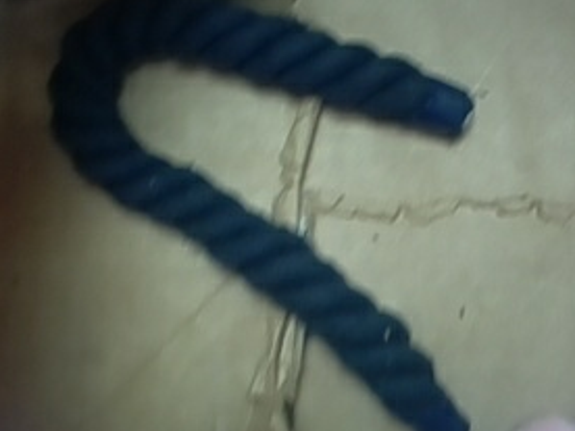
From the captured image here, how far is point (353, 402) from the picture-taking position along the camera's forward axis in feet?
0.592

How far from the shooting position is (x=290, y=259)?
171mm

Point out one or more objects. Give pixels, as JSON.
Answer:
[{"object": "blue rope", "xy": [217, 196]}]

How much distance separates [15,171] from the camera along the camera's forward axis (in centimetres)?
19.4

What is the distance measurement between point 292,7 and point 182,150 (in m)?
0.050

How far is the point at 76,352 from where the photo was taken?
0.187 m

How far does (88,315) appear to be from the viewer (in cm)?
18.8

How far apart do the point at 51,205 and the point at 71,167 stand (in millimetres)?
12

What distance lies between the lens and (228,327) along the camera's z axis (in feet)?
0.603

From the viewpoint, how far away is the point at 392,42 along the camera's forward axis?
191 mm

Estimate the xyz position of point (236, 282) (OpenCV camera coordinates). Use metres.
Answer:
(-0.014, 0.018, 0.185)

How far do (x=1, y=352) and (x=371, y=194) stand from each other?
113 millimetres

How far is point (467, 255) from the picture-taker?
0.605ft

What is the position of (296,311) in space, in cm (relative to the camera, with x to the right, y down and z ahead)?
(0.2, 2.4, 17.4)

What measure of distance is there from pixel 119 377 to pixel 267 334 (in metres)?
0.043
